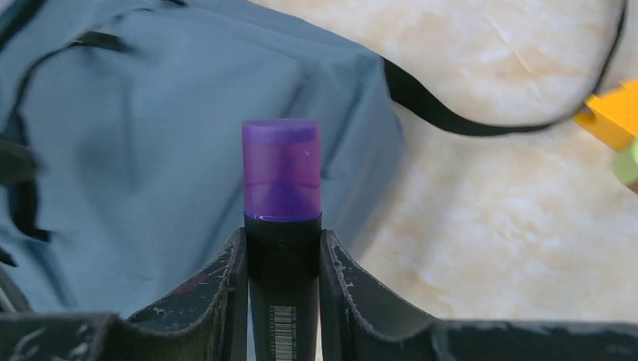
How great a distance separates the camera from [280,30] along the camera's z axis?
0.287 metres

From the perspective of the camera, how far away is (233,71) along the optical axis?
0.229 meters

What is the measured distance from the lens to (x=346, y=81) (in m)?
0.243

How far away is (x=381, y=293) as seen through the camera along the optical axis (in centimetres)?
8.8

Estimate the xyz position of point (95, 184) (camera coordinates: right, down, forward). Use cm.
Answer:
(-13.1, 0.2, 22.2)

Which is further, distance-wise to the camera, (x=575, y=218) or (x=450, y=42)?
(x=450, y=42)

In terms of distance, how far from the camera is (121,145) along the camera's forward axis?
0.735 feet

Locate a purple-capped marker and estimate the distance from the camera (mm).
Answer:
(280, 182), 127 mm

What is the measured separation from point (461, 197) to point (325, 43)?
0.530 ft

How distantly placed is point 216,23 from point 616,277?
12.73 inches

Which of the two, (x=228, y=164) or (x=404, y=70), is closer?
(x=228, y=164)

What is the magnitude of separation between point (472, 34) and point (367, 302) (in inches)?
13.05

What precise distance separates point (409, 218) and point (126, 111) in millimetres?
224

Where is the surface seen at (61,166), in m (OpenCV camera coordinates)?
(-0.159, -0.008, 0.233)

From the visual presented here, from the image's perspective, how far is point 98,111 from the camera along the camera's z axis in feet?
0.750

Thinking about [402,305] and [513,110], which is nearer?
[402,305]

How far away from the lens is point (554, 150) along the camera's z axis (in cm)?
30.7

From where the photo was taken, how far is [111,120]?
228 millimetres
